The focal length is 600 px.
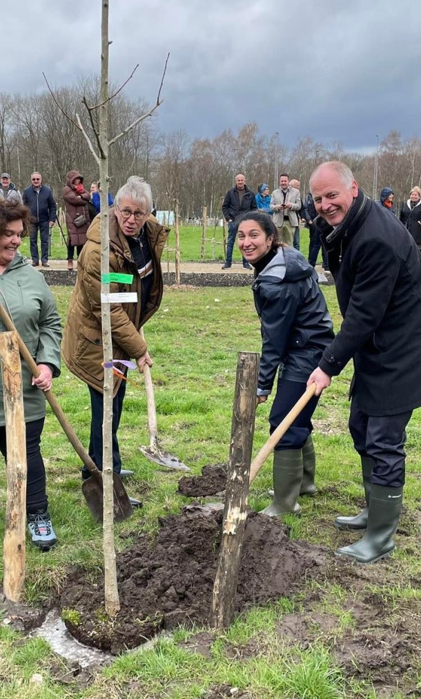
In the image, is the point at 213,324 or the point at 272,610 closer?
the point at 272,610

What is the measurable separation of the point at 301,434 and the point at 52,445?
97.2 inches

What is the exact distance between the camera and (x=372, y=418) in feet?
11.9

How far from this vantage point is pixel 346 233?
341cm

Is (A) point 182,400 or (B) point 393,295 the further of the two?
(A) point 182,400

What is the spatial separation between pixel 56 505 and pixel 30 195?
1249 centimetres

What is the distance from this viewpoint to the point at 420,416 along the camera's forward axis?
21.3 ft

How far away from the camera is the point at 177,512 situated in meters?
4.25

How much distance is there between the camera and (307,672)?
260 cm

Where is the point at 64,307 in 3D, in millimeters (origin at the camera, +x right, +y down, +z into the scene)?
(-2718, -790, 11227)

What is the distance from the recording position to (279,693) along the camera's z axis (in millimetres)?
2533

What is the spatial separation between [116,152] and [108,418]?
26567mm

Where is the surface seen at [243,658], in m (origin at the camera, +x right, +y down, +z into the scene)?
(0.15, 1.41, 2.75)

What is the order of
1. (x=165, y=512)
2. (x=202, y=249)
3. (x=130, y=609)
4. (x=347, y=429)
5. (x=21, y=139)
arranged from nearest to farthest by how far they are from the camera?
(x=130, y=609) < (x=165, y=512) < (x=347, y=429) < (x=202, y=249) < (x=21, y=139)

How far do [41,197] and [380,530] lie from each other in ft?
44.6

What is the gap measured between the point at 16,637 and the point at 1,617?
0.62 ft

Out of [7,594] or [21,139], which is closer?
[7,594]

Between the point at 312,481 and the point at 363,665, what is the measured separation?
6.66 feet

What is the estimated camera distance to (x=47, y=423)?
6109mm

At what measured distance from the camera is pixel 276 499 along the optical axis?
13.9 ft

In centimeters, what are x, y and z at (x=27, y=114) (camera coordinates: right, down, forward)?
(-1234, -1589, 4075)

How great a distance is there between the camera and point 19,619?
3.06 meters

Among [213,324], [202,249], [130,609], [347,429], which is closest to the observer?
[130,609]
